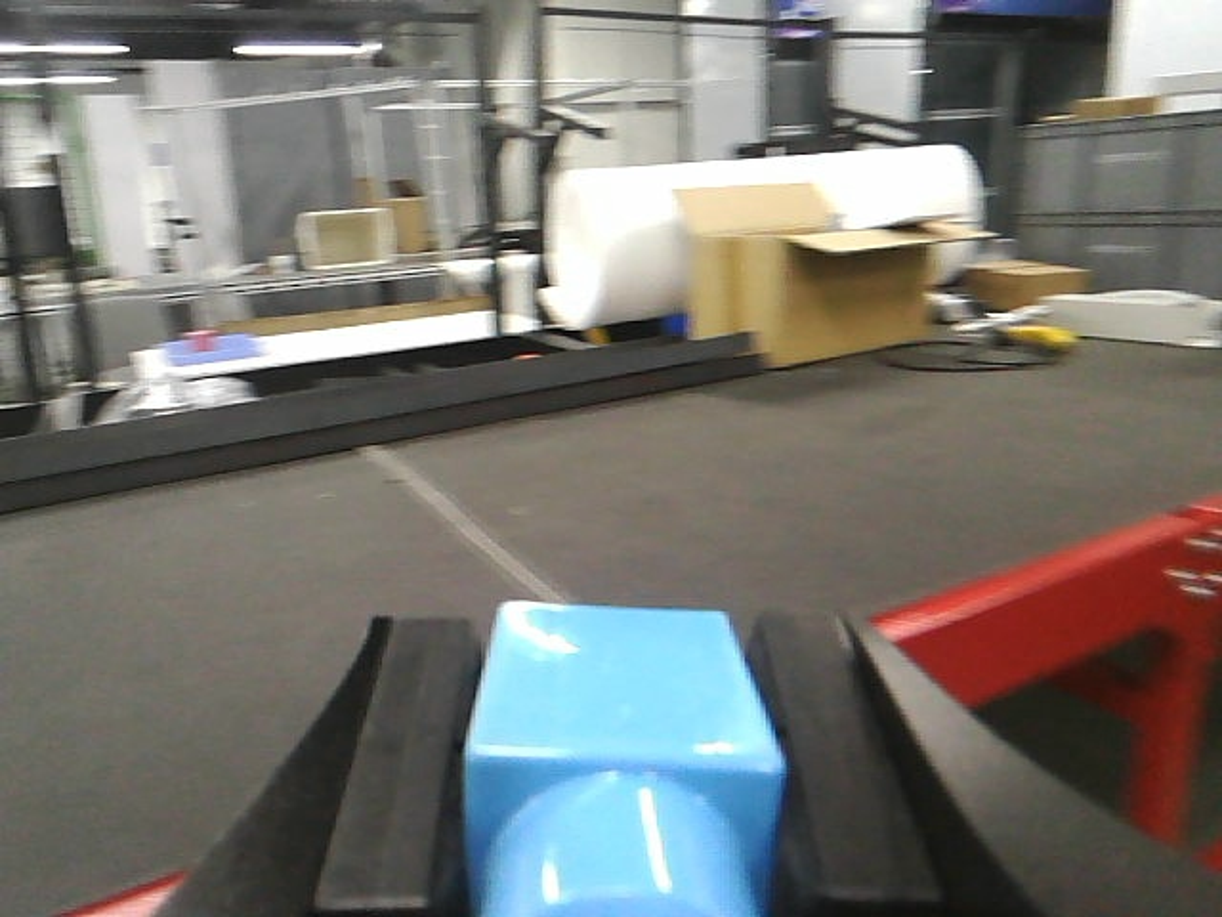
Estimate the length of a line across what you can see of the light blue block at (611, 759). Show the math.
Physical size ≈ 2.9 cm
Edges: (464, 759), (785, 759)
Size in the image = 785 - 464 = 321 px
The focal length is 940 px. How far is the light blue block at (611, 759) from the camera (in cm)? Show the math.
Distance from the camera = focal length * physical size / size in the image = 940 * 2.9 / 321 = 8.5 cm
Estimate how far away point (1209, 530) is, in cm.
83.7
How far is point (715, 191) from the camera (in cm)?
184.9
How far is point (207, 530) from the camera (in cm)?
111.4
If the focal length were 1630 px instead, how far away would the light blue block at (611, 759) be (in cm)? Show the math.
Distance from the camera = focal length * physical size / size in the image = 1630 * 2.9 / 321 = 14.7 cm
